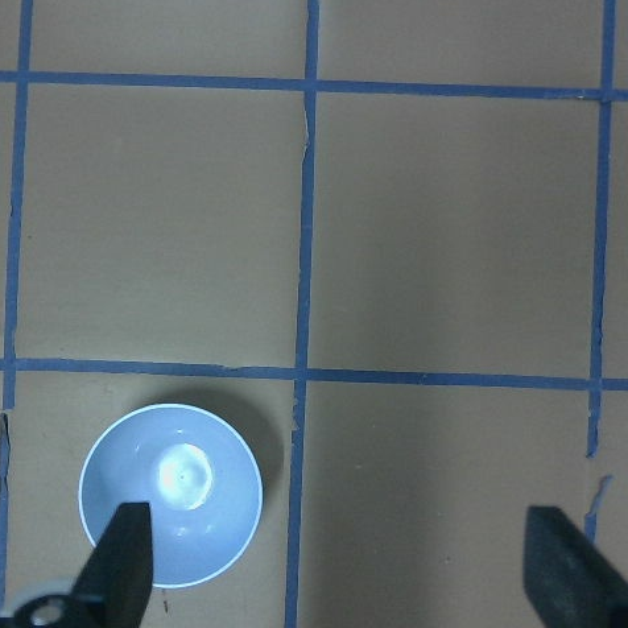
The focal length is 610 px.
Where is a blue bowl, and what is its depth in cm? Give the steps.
Location: (170, 457)
Endpoints: (96, 441), (249, 542)
Size in the image = √((249 - 96)² + (542 - 441)²) = 183 px
Real size ≈ 13.8 cm
Distance = focal length × real size / size in the image = 610 × 13.8 / 183 = 46.0 cm
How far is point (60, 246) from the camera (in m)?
0.513
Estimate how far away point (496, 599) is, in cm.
49.8
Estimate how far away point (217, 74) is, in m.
0.511
